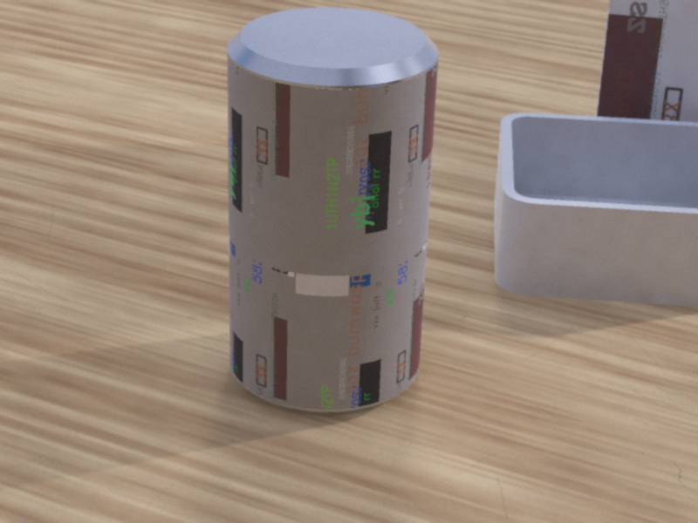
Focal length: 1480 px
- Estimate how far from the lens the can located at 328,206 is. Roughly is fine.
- 453 millimetres
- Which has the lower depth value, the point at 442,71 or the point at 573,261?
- The point at 573,261
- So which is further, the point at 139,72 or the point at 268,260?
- The point at 139,72
